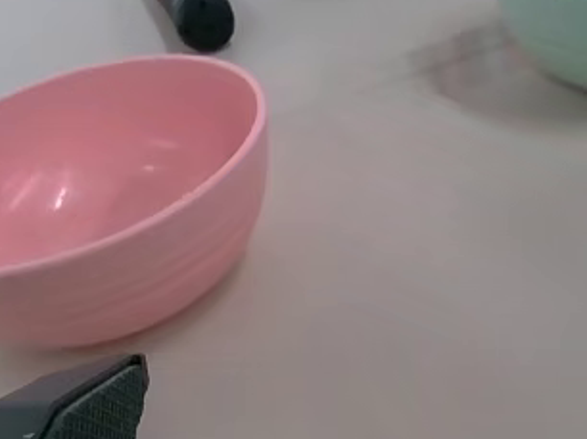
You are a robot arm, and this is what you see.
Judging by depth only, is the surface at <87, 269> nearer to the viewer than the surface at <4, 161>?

yes

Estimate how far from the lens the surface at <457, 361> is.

The camera is 22.5 centimeters from the surface at <457, 361>.

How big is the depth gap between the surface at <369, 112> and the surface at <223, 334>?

Approximately 11.6 centimeters.

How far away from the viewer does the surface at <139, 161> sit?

Roughly 34.2 centimeters.

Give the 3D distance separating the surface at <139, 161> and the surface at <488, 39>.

19.5 centimeters or so.

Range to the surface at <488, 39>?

I'd estimate 40.8 centimeters.

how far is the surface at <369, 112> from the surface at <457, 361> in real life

17.7 centimeters or so.

